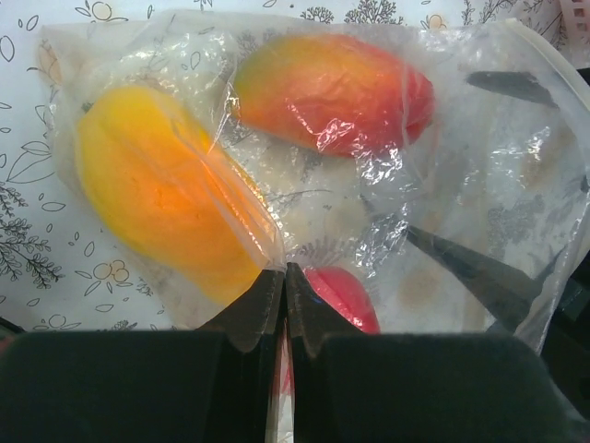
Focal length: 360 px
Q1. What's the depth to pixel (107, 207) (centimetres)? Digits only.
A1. 15.2

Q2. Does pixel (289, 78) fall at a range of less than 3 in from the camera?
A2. no

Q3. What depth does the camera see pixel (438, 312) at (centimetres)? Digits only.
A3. 31.1

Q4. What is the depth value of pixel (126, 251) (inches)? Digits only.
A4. 7.8

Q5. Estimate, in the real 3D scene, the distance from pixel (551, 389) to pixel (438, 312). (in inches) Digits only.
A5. 12.1

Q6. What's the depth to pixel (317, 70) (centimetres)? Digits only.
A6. 16.9

